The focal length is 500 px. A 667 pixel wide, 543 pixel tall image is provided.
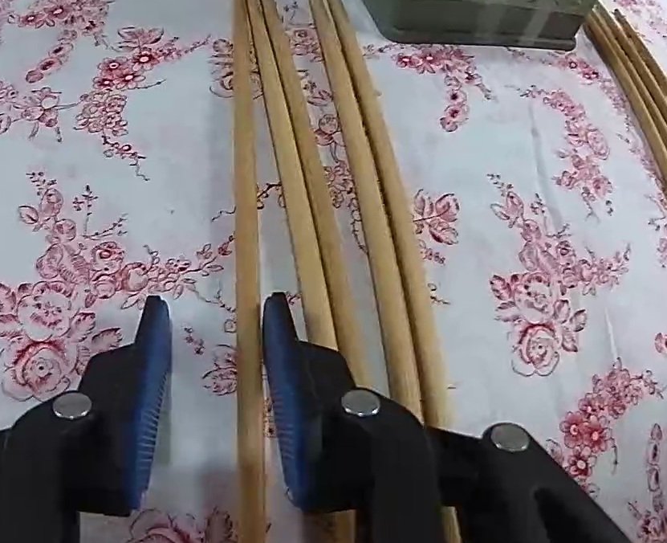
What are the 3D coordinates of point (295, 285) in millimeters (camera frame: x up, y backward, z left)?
(-4, -142, 11)

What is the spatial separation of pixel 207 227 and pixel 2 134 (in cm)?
8.2

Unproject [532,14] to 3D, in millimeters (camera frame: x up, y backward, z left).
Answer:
(119, -210, -107)

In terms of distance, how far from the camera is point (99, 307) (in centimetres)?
12.4

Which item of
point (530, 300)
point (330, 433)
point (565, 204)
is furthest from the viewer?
point (565, 204)

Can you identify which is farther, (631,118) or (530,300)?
(631,118)

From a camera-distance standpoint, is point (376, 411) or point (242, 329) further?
point (242, 329)

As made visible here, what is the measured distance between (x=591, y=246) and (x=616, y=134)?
79 millimetres

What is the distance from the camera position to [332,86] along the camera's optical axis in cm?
17.8

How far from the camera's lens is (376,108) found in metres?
0.174

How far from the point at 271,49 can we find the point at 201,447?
0.479ft

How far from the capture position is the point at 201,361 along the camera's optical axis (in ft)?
0.414

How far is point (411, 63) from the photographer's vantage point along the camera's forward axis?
0.199 m

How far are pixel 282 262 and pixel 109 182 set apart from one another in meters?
0.059

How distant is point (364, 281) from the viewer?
0.488 feet

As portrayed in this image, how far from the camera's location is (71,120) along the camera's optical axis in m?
0.146

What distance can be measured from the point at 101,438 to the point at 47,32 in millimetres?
173

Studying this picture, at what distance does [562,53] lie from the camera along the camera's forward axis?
238 mm

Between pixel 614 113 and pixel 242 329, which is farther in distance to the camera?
pixel 614 113

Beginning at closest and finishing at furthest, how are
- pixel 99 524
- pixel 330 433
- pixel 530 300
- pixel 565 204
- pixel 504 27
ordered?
pixel 330 433 → pixel 99 524 → pixel 530 300 → pixel 565 204 → pixel 504 27

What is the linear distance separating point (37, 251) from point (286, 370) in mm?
86

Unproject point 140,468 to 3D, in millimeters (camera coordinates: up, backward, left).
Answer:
(-32, -70, 28)

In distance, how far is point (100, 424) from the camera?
0.227ft
